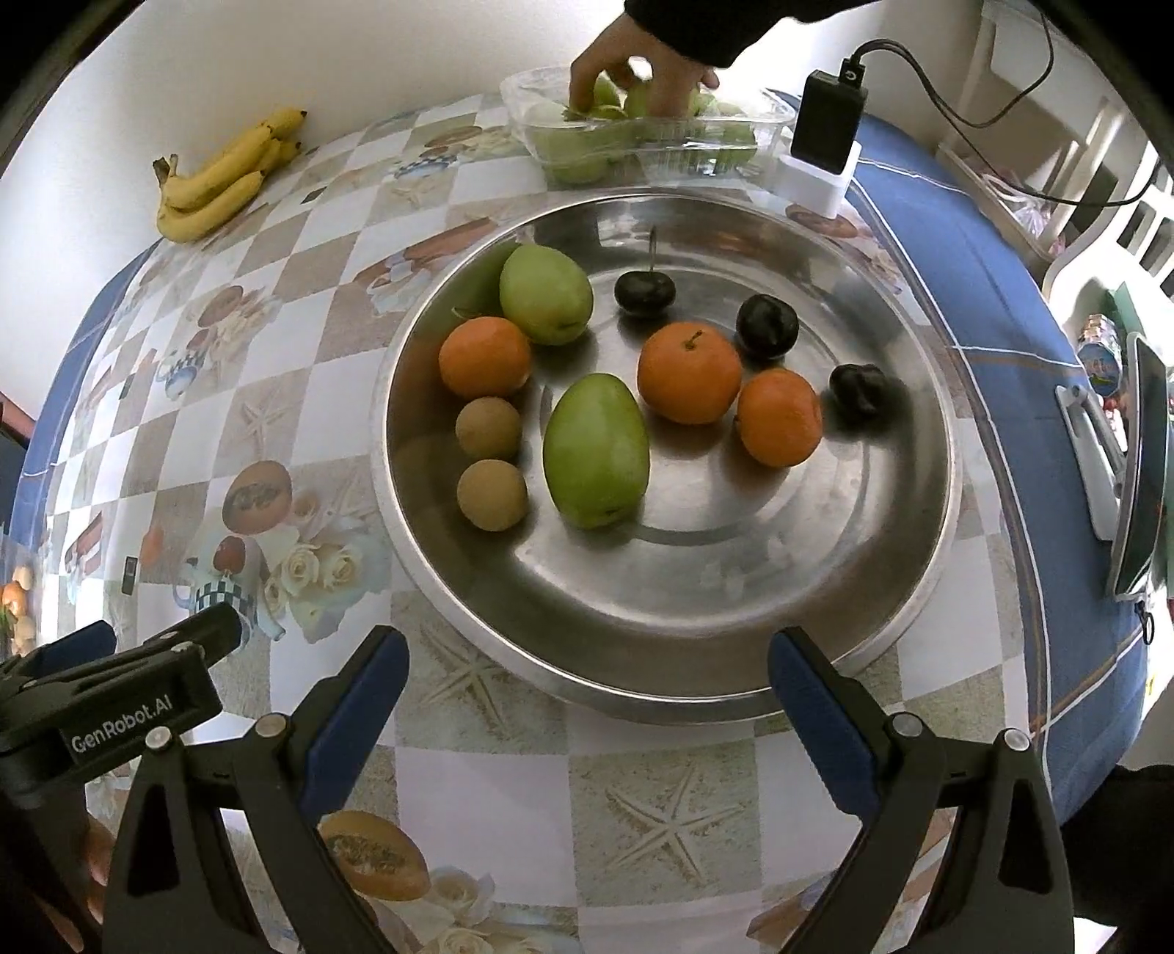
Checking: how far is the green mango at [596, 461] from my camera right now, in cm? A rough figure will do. 14 centimeters
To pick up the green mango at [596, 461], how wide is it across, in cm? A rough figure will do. 4 centimeters
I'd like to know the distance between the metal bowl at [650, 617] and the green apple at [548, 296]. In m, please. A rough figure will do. 0.13 meters
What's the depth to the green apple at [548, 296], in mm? 167 millimeters
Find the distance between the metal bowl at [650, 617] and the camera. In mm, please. 154 millimeters
